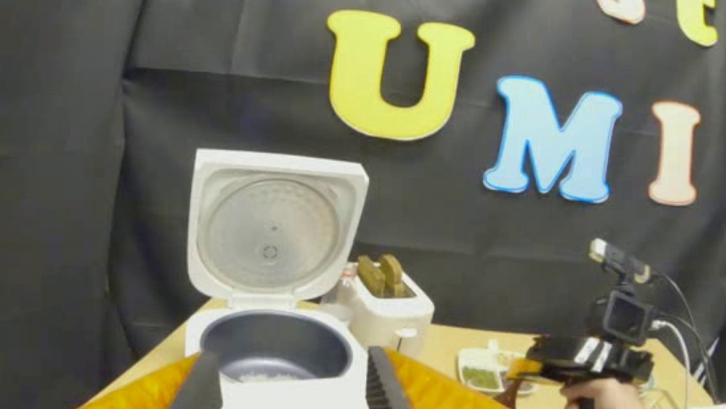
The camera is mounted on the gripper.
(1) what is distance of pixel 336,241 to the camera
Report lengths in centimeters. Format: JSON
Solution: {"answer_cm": 65.0}
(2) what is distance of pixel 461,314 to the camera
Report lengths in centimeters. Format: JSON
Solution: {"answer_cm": 111.6}
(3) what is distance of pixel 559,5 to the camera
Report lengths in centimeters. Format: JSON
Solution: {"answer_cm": 94.1}
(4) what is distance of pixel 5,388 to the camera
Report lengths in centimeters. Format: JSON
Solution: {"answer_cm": 58.8}
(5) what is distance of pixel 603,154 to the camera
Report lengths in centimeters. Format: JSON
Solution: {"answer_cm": 101.5}
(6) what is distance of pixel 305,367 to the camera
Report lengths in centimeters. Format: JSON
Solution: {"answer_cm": 61.4}
